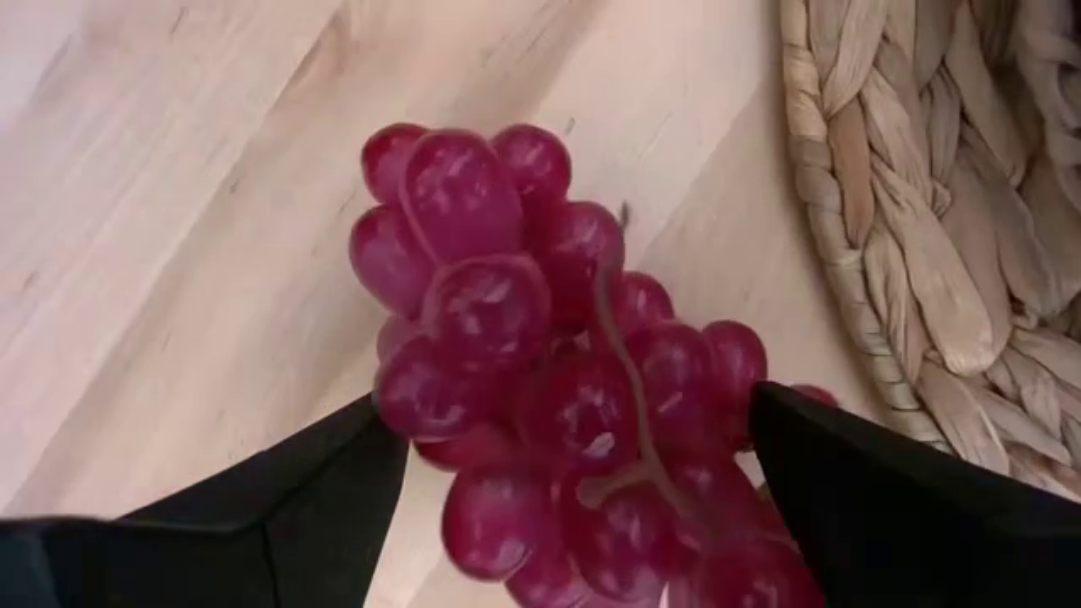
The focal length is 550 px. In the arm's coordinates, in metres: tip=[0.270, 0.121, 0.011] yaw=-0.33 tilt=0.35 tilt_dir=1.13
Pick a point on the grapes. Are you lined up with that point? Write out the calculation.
Grapes: at (564, 421)
Where the gripper would land: (588, 399)
Gap right in the picture: about -0.008 m
Gap up in the picture: about 0.002 m
Picture right, in the arm's axes = (cos(yaw), sin(yaw)) = (cos(-0.33), sin(-0.33)) = (0.946, -0.324)
Picture up, in the arm's axes = (-sin(yaw), cos(yaw)) = (0.324, 0.946)
Move = gap right * picture right + gap up * picture up = -0.008 * (0.946, -0.324) + 0.002 * (0.324, 0.946) = (-0.007, 0.004) m
New position = tip + move = (0.270, 0.121) + (-0.007, 0.004) = (0.263, 0.125) m
Distance to move = sqrt((-0.007)^2 + 0.004^2) = 0.008 m
Lined up (within 0.02 m)? 0.008 < 0.02, so yes
